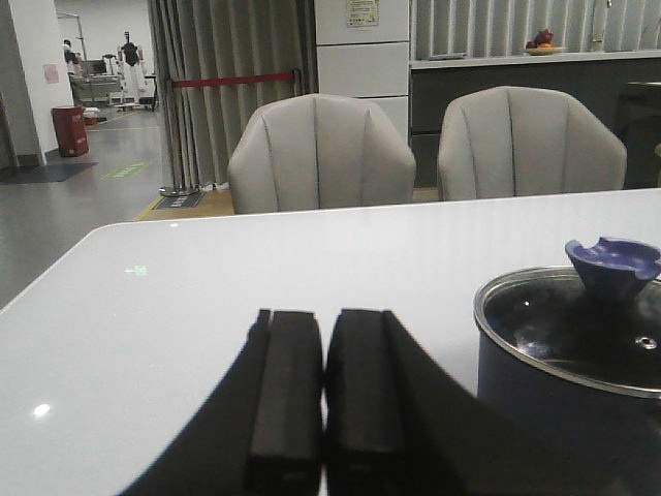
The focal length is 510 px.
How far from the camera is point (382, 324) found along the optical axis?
0.354ft

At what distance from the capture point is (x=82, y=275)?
2.194 feet

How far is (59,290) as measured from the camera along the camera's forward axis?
0.621 metres

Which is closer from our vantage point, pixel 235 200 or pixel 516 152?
pixel 235 200

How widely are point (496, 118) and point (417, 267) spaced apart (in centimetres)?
87.5

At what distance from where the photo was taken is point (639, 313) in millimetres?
316

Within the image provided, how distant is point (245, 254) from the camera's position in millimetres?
723

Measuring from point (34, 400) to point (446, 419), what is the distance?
45.8 cm

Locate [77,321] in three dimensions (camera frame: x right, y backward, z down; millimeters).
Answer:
(-274, -552, 104)

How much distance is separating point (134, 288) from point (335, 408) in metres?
0.592

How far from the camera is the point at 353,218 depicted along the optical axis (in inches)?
33.77

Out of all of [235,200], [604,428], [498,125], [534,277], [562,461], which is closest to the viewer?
[562,461]

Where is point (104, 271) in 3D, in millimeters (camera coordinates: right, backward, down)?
(-302, -680, 62)

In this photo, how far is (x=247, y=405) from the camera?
0.079 meters

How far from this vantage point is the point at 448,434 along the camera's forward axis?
0.072 m

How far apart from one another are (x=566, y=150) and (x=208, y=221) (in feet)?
3.249

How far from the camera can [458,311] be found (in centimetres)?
54.1

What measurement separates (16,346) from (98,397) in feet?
0.476

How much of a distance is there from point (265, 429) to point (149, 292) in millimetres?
581

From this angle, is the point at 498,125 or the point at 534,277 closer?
the point at 534,277

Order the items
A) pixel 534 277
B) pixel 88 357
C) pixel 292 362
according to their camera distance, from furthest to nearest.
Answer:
1. pixel 88 357
2. pixel 534 277
3. pixel 292 362

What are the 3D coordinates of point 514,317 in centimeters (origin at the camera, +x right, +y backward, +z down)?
(13.1, -36.2, 6.6)
